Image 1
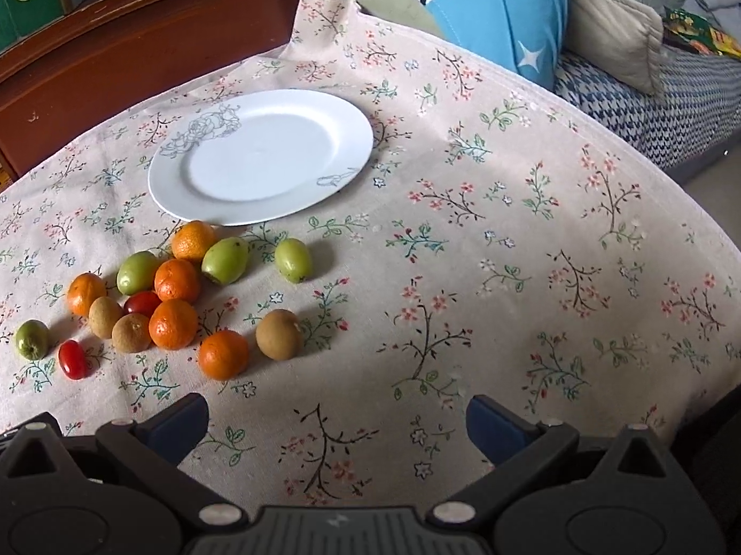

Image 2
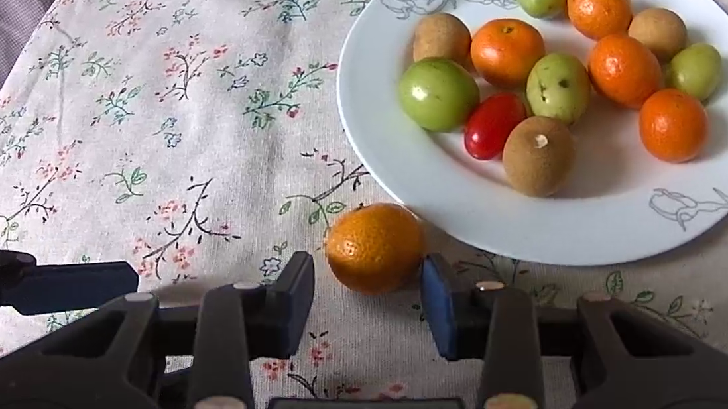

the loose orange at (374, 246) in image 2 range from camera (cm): 16
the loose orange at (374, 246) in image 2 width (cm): 3
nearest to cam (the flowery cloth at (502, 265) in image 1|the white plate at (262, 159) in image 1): flowery cloth
